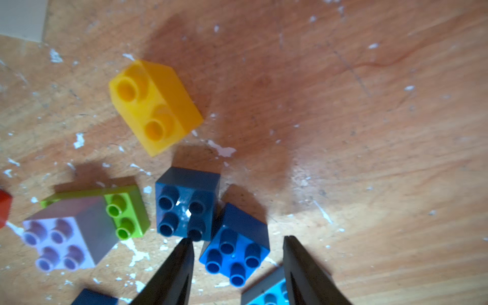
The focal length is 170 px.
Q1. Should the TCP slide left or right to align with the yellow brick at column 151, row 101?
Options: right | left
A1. left

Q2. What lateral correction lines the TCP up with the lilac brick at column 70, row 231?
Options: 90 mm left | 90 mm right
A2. 90 mm left

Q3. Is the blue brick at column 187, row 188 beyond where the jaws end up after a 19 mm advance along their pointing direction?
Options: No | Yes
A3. No

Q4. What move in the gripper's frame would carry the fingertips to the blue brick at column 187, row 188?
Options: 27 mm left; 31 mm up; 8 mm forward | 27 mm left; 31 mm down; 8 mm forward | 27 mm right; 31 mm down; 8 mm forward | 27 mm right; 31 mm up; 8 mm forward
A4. 27 mm left; 31 mm up; 8 mm forward

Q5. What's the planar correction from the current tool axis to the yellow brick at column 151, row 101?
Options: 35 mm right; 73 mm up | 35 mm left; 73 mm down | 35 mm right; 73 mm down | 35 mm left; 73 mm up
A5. 35 mm left; 73 mm up

